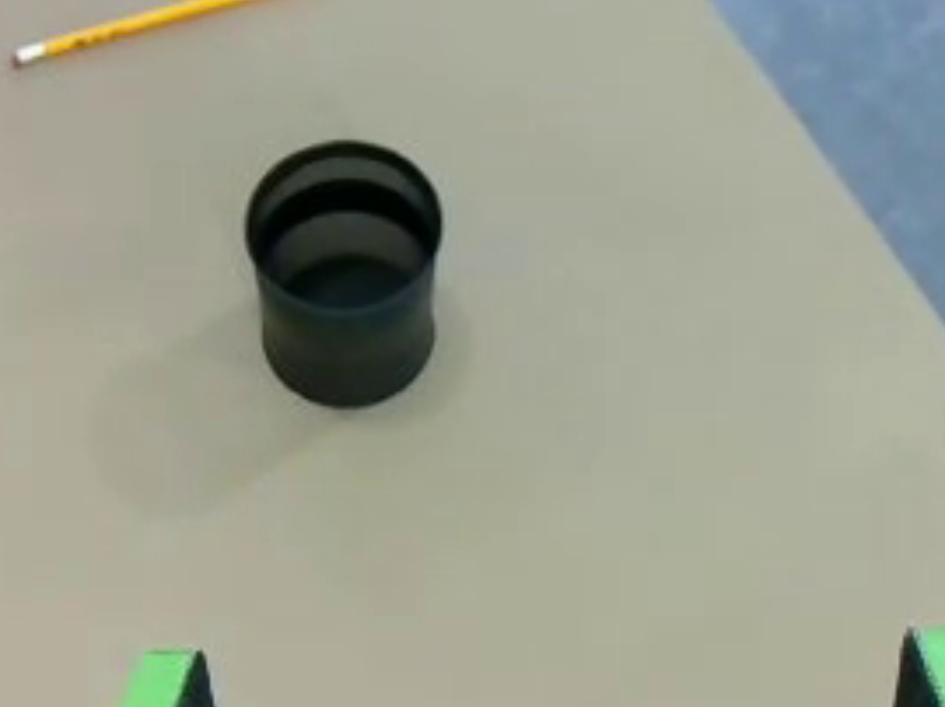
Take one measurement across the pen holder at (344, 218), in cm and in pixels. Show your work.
Real span ≈ 12.2 cm
Edges: (343, 141), (343, 407)
Span in pixels = 407 - 141 = 266 px
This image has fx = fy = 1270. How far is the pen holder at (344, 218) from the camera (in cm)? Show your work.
Depth = focal length × real span / span in pixels = 1270 × 12.2 / 266 = 58.2 cm
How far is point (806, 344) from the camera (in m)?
0.62
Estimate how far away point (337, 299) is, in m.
0.60
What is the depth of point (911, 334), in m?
0.63
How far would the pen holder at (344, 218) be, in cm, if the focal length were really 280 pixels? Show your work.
Depth = focal length × real span / span in pixels = 280 × 12.2 / 266 = 12.8 cm
